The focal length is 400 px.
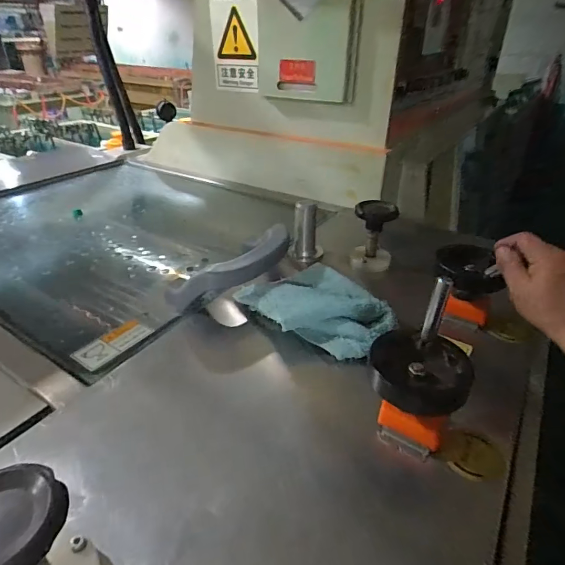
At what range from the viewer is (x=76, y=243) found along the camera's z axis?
0.805 metres

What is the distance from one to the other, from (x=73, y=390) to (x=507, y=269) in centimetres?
53.1

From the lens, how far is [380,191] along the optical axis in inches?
35.87

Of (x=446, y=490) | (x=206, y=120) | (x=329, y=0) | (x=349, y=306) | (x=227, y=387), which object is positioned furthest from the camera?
(x=206, y=120)

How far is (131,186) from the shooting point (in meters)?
1.114

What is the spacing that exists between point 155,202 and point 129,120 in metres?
0.607

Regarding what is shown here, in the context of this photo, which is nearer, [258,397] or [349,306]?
[258,397]

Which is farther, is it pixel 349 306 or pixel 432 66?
pixel 432 66

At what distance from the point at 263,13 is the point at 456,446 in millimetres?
934

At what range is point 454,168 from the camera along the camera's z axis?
1.245 meters

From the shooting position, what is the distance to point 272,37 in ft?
2.962

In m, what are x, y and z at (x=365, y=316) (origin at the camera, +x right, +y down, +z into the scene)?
(0.113, 0.046, 0.541)

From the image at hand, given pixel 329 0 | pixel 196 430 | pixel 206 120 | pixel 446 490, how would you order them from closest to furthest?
pixel 446 490 < pixel 196 430 < pixel 329 0 < pixel 206 120

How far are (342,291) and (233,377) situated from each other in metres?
0.231

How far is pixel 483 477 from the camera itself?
0.381 meters

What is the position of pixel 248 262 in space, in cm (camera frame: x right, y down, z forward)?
(-5.2, -3.1, 60.9)

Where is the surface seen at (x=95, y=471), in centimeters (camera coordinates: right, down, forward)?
(-18.1, 18.3, 38.6)

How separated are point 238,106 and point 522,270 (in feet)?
2.829

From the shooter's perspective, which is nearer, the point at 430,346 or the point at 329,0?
the point at 430,346

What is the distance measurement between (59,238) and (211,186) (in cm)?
42.3

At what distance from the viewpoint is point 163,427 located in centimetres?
43.0

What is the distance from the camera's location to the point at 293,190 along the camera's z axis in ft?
3.372

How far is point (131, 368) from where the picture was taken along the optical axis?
0.497 metres
